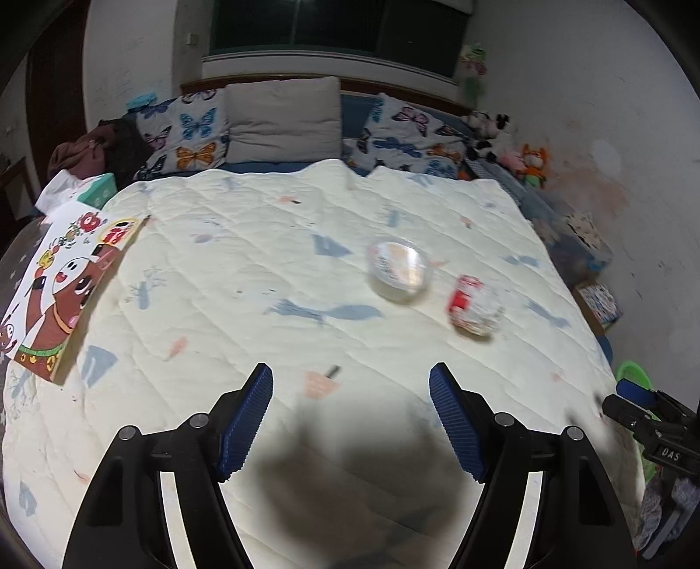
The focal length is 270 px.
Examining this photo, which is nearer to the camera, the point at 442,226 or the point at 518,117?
the point at 442,226

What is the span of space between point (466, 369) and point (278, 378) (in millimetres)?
161

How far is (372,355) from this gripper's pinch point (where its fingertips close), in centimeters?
8.9

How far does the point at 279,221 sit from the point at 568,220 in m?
1.09

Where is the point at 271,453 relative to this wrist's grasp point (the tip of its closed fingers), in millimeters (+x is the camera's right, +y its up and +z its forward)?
(-52, -70, 24)

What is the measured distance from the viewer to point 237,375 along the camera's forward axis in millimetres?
188

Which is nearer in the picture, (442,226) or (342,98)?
(442,226)

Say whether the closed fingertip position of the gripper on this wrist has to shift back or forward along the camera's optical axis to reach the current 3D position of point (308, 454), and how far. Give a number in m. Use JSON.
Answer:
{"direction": "forward", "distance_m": 0.028}

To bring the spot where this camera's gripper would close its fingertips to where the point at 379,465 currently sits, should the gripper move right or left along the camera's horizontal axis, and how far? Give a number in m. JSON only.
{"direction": "right", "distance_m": 0.021}

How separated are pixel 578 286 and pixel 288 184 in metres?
1.01

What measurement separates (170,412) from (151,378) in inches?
1.42

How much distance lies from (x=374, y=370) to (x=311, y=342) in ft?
0.18

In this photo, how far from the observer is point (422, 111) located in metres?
1.19

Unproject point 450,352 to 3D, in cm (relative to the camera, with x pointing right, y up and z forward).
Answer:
(9.2, -4.9, 22.9)

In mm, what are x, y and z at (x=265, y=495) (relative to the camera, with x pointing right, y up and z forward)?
(-54, -128, 134)

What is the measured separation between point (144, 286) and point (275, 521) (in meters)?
0.25

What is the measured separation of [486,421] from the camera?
0.242ft

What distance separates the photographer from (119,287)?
0.22 meters

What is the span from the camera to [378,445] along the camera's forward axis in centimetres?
16.9

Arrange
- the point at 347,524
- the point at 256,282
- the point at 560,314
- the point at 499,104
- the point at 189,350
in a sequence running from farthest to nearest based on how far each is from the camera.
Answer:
the point at 499,104
the point at 560,314
the point at 256,282
the point at 189,350
the point at 347,524

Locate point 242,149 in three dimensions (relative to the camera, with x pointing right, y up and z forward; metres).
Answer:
(-0.544, 0.754, 1.146)

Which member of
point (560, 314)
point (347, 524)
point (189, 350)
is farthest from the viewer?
point (560, 314)

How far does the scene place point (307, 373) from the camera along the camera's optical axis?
0.20 meters

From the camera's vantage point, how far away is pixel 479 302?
0.21 m

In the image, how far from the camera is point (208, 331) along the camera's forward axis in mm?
208

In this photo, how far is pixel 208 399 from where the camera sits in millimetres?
171

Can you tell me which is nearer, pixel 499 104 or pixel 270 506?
pixel 270 506
